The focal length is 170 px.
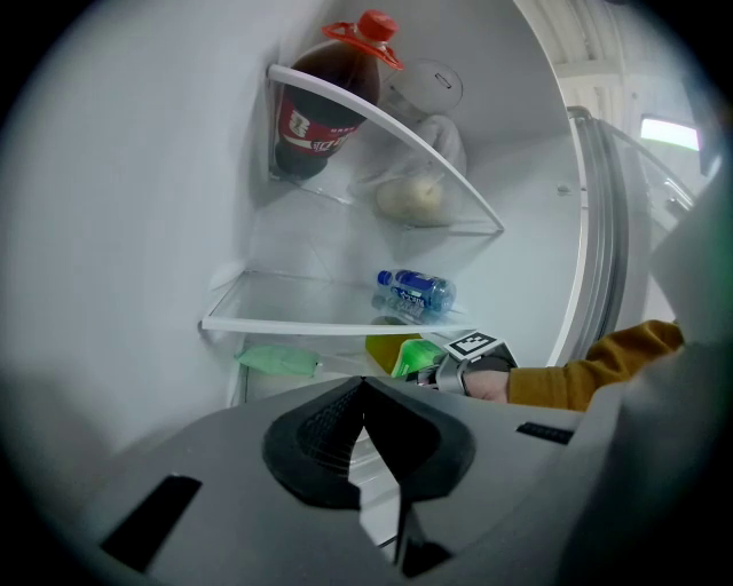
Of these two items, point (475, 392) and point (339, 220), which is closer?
point (475, 392)

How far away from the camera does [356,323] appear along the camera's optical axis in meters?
0.498

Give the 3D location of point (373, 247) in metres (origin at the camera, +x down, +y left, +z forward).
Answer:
(-0.126, -0.026, 0.468)

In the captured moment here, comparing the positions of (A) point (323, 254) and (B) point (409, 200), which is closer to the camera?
(B) point (409, 200)

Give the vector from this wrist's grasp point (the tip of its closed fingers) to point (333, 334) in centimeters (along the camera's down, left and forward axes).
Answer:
(-1.7, 3.5, 3.8)

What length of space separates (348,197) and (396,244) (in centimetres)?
19.4

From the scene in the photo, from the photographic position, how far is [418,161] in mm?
295

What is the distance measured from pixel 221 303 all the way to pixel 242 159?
5.73 inches

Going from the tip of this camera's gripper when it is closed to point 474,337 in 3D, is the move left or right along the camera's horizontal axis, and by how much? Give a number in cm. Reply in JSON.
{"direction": "right", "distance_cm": 15.6}

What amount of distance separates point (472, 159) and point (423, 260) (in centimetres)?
28.5

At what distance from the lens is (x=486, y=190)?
298 millimetres

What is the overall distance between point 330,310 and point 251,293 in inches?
7.83

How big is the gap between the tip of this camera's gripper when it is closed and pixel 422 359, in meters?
0.225

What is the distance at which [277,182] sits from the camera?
0.312 m

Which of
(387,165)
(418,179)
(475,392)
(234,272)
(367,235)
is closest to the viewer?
(475,392)

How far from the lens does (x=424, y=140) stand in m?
0.267

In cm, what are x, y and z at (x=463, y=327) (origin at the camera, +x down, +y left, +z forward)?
(6.2, -17.4, 27.8)

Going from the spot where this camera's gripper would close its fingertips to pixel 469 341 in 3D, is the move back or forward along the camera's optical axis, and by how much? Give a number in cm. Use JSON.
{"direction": "forward", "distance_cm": 11.1}

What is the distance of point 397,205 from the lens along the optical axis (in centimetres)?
35.7

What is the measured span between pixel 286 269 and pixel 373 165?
331 millimetres

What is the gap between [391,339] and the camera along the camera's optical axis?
15.41 inches

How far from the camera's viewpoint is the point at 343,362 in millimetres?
405

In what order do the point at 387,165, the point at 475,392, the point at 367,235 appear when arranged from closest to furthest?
the point at 475,392 < the point at 387,165 < the point at 367,235

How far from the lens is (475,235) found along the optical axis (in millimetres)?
324

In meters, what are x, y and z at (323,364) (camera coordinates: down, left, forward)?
(0.162, 0.092, 0.369)

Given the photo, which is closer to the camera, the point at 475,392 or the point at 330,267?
the point at 475,392
